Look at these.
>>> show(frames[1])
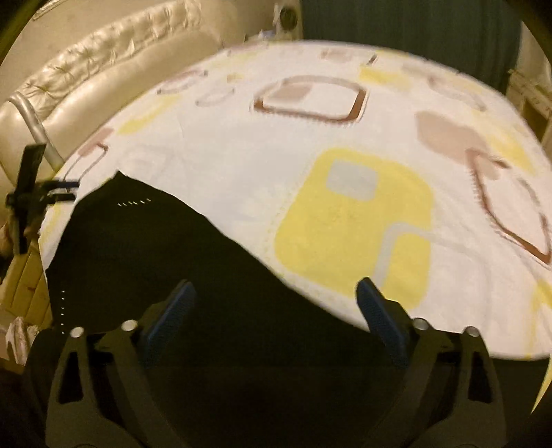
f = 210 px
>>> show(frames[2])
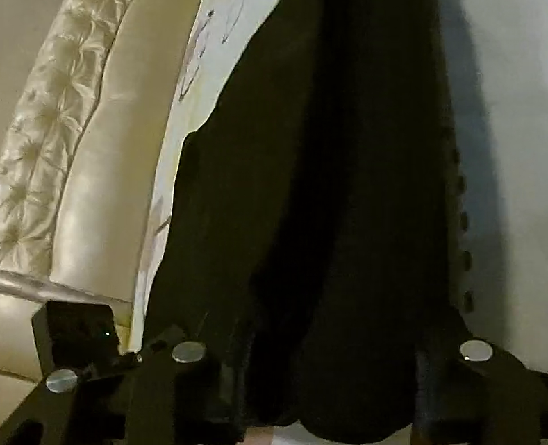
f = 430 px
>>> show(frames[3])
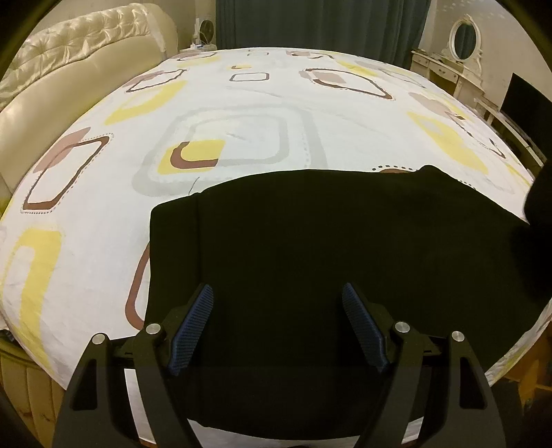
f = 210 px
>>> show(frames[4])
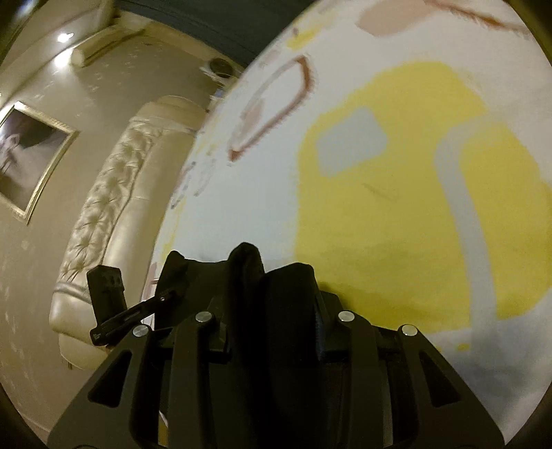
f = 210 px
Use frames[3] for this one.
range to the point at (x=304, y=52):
85.7cm
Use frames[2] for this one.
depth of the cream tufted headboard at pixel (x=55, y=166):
120.9cm
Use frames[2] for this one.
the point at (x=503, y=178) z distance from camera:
10.4cm
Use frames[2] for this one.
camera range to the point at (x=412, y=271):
9.6cm
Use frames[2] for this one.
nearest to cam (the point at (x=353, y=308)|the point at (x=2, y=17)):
the point at (x=353, y=308)
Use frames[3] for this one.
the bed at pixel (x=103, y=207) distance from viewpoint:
19.4cm
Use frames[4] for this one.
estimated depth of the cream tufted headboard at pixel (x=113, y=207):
98.2cm
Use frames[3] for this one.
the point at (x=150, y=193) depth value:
20.6cm
